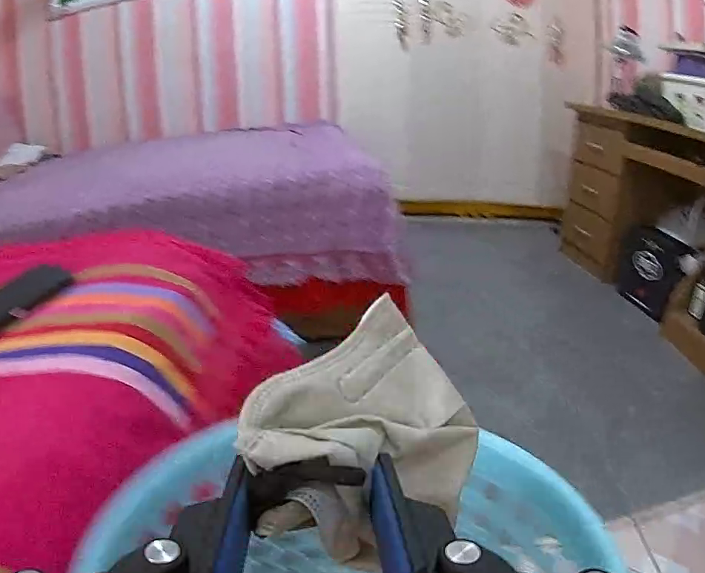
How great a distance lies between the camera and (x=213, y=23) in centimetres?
251.3

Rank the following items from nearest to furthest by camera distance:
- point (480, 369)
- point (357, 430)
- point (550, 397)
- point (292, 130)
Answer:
1. point (357, 430)
2. point (550, 397)
3. point (480, 369)
4. point (292, 130)

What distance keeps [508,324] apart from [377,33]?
1.64 m

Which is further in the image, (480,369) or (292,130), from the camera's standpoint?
(292,130)

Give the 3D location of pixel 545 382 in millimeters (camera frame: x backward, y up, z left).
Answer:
(-1142, -243, -528)

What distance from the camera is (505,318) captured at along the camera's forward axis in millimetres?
1473

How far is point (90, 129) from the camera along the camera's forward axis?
8.690 ft

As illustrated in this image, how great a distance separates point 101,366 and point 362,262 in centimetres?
84.0

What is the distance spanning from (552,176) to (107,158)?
2383mm

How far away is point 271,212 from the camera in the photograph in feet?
3.44

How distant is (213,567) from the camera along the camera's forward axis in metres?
0.07

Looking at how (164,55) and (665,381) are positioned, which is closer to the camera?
(665,381)

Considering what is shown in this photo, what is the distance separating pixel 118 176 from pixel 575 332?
4.997 feet

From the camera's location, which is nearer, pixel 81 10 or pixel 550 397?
pixel 550 397

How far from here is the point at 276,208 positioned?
1.05 metres

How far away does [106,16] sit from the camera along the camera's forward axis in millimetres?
2347

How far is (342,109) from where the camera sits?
227.3 centimetres

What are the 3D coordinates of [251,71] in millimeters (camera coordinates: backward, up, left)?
(-2686, 1412, 613)

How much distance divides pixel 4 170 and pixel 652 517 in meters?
3.06

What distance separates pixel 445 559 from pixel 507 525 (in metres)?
0.20

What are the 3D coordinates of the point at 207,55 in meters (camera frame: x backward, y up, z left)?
(-2.596, 1.526, 0.885)

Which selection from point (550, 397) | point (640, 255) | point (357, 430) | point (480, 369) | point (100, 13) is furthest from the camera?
point (100, 13)

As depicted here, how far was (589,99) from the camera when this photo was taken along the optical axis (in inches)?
92.48
